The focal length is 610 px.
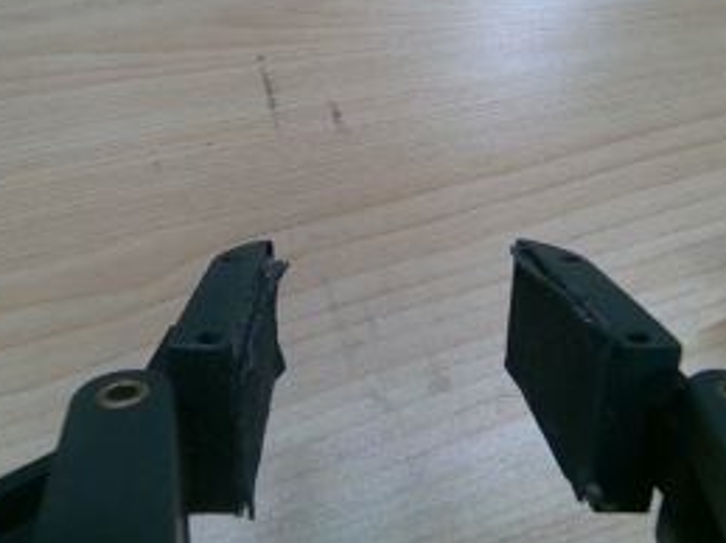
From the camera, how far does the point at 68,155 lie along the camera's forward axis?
19.8 centimetres

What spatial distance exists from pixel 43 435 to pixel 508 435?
11.7 cm

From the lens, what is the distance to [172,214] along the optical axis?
0.19 m

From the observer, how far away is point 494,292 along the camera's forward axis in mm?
176

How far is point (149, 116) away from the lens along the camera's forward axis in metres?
0.21

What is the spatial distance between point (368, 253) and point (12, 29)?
0.574ft

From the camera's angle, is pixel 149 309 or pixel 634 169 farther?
pixel 634 169

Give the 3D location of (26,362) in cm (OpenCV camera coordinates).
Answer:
(-9.1, 2.5, 15.9)

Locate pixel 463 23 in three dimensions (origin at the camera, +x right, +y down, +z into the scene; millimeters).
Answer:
(40, -99, 241)

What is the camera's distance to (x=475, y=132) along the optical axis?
0.687ft

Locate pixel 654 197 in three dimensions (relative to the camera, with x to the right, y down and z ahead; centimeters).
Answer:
(9.2, -2.4, 19.7)

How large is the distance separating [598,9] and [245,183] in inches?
6.45

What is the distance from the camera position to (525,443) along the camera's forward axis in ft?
0.50

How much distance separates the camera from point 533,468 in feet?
0.49

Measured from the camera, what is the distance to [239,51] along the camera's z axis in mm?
228

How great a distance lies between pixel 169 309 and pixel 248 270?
8.8cm

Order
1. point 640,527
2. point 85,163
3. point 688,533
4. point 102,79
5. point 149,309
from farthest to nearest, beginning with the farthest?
point 102,79, point 85,163, point 149,309, point 640,527, point 688,533

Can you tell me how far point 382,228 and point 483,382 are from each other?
5.5cm

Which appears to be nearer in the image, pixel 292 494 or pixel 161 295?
pixel 292 494

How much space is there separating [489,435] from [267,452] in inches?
2.17

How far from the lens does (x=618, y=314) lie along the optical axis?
79 millimetres

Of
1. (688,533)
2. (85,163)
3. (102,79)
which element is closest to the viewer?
(688,533)
